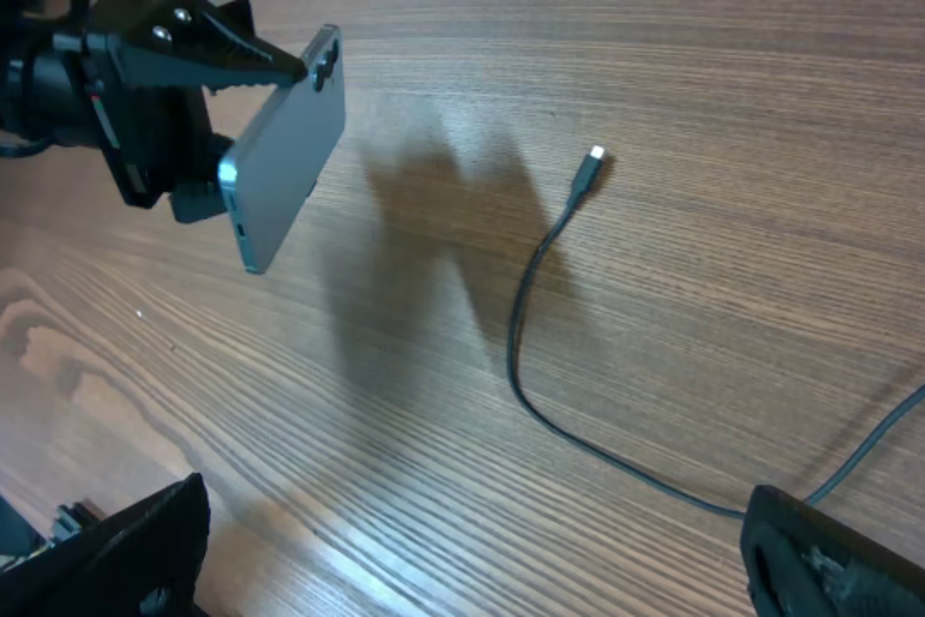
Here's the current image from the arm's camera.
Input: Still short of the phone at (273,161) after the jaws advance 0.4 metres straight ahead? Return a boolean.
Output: false
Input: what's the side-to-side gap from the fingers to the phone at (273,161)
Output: From here, 0.101 metres to the left.
